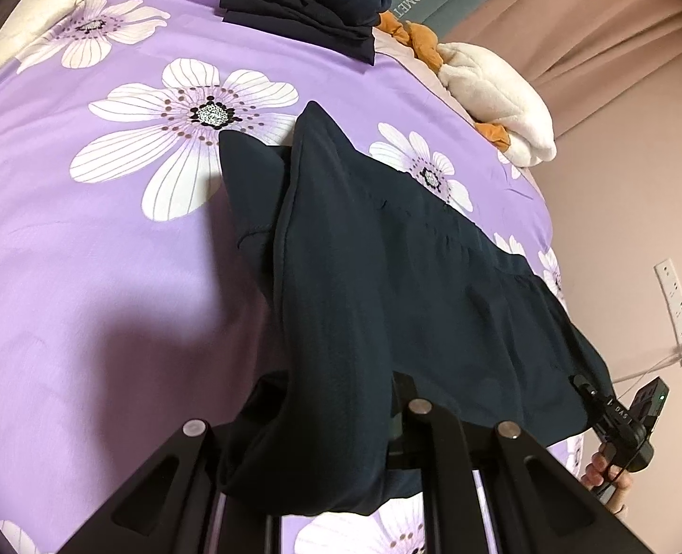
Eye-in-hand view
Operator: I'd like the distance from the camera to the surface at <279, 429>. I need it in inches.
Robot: 2.8 inches
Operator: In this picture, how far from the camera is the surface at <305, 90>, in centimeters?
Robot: 33.9 centimeters
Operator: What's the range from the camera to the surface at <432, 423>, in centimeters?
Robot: 7.3 centimeters
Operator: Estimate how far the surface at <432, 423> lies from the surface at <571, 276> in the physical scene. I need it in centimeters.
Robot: 134.8 centimeters
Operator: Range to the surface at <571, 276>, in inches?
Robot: 39.0 inches
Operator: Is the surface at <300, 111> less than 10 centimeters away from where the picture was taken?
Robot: no
